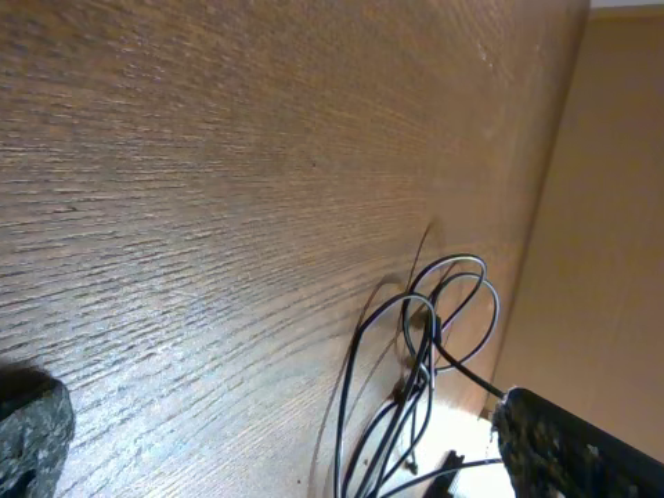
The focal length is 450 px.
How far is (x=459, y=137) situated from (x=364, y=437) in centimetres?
20.8

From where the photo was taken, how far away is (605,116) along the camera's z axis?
859 mm

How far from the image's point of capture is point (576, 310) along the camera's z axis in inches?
35.08

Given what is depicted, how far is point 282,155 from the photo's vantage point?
0.469ft

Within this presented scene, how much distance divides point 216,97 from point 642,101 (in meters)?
0.95

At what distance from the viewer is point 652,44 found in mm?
824

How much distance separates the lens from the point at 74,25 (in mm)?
78

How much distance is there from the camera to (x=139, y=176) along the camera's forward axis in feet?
0.32

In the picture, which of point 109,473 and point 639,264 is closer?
point 109,473

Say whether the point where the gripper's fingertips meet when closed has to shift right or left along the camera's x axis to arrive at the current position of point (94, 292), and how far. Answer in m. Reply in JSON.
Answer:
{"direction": "left", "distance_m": 0.043}

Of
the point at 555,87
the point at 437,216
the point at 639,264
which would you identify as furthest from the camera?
the point at 639,264

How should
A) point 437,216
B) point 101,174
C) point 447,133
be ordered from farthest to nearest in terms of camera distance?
1. point 437,216
2. point 447,133
3. point 101,174

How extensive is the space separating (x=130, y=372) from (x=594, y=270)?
36.80 inches

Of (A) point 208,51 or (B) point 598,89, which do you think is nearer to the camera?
(A) point 208,51

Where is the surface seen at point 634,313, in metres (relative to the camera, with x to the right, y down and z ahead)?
(0.540, 0.115, 0.847)

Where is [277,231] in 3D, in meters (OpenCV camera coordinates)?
(-0.019, -0.006, 0.151)

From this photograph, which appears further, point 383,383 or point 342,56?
point 383,383

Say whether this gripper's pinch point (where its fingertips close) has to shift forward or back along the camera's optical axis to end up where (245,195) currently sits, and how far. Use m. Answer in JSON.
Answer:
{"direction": "forward", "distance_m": 0.037}

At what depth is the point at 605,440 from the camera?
2.94 inches

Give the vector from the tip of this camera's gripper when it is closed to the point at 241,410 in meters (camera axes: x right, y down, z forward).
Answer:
(-0.023, 0.023, 0.062)

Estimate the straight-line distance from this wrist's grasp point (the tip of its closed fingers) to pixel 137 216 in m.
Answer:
0.06

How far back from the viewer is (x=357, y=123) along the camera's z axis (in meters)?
0.18

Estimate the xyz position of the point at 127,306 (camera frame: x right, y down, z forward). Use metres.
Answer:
(-0.049, 0.014, 0.104)

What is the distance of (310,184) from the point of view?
16.2cm

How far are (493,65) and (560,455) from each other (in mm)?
327

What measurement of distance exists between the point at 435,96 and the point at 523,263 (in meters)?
0.74

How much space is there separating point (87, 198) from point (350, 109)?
11.2 centimetres
